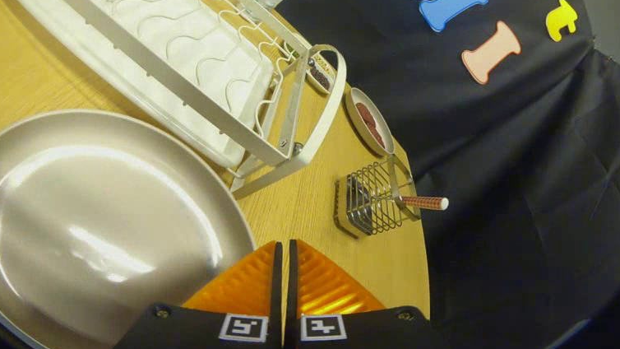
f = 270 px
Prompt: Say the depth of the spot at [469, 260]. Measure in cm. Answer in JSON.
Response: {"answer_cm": 83.6}

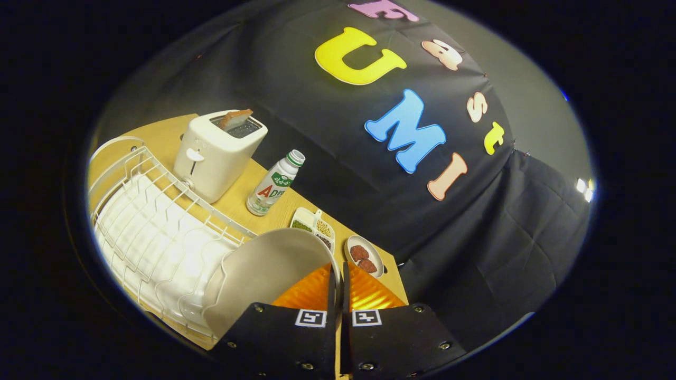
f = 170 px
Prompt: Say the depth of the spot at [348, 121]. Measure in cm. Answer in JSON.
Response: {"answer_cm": 59.5}

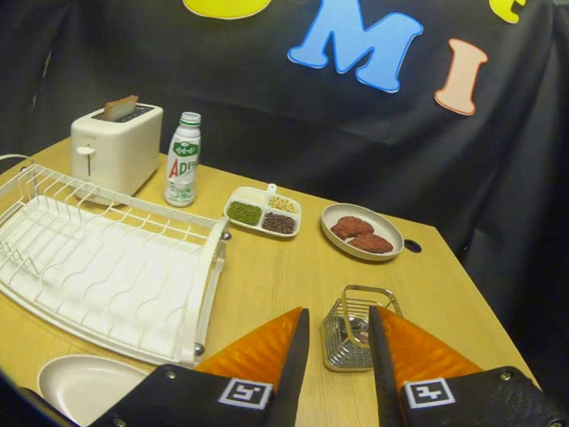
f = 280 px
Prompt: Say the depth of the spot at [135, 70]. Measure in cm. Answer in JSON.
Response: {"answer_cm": 66.8}

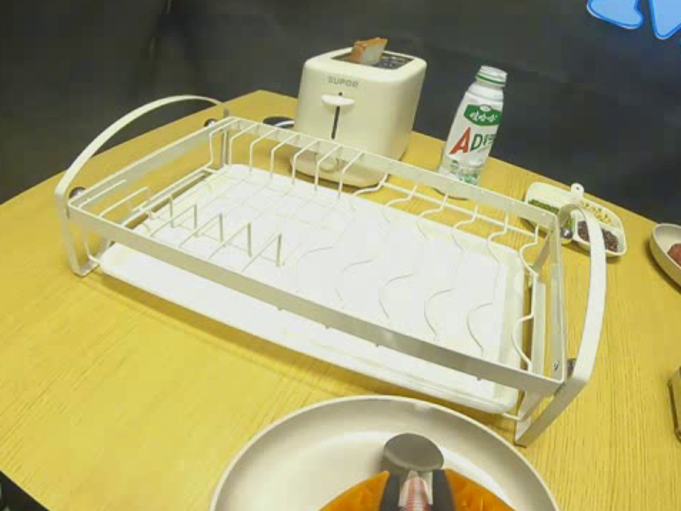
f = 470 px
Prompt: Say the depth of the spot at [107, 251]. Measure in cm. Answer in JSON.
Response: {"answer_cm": 38.8}

